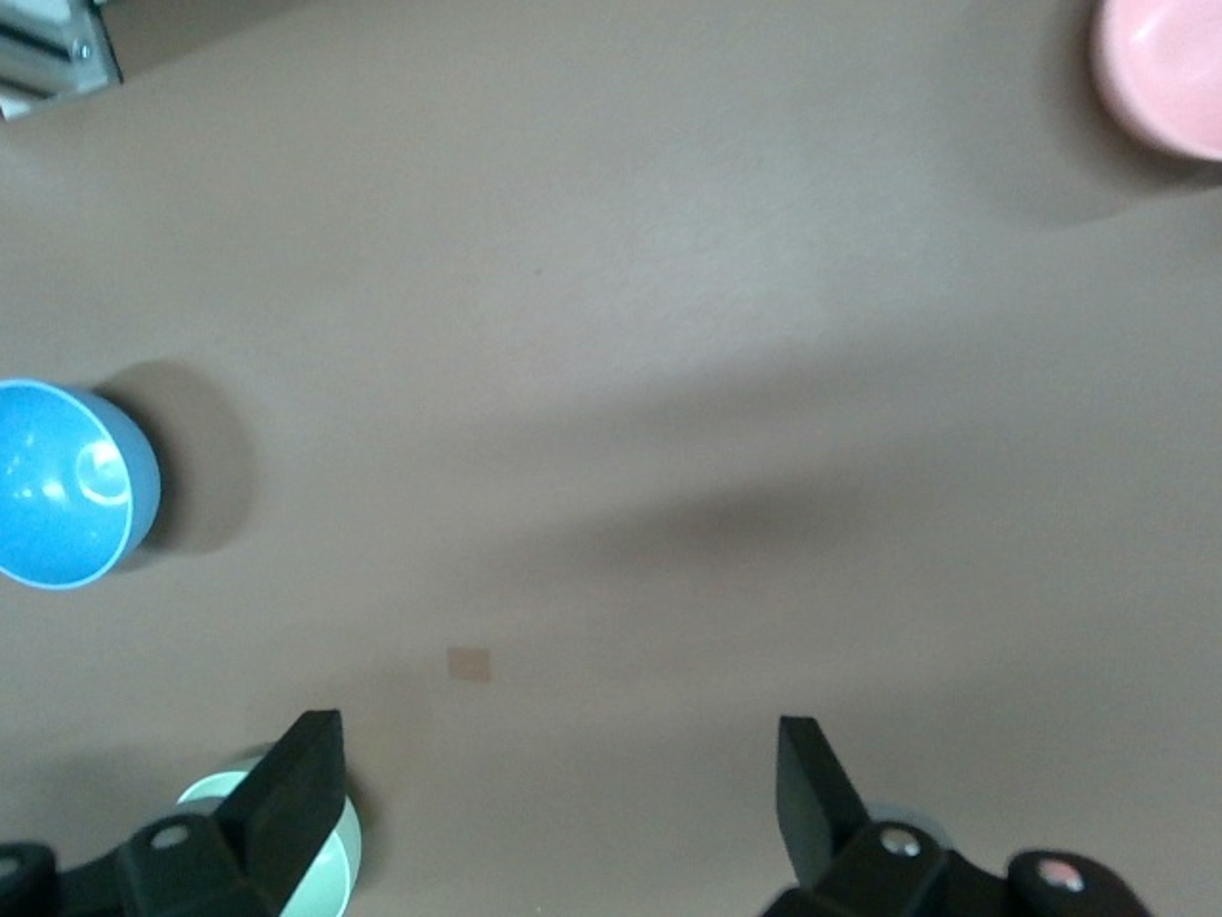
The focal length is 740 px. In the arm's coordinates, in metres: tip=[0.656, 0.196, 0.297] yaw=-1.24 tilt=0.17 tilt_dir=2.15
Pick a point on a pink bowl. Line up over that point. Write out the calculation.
Pink bowl: at (1156, 46)
Spot straight below the gripper: (674, 482)
Error right in the picture ≈ 0.240 m
Error up in the picture ≈ 0.227 m
Picture right, in the arm's axes = (cos(yaw), sin(yaw)) = (cos(-1.24), sin(-1.24)) = (0.325, -0.946)
Picture up, in the arm's axes = (-sin(yaw), cos(yaw)) = (0.946, 0.325)
Move = error right * picture right + error up * picture up = 0.240 * (0.325, -0.946) + 0.227 * (0.946, 0.325) = (0.293, -0.153) m
Target = tip + move = (0.656, 0.196) + (0.293, -0.153) = (0.949, 0.043) m
Distance to move = sqrt(0.293^2 + (-0.153)^2) = 0.331 m
Lined up to begin with (within 0.02 m)? 0.331 >= 0.02, so no
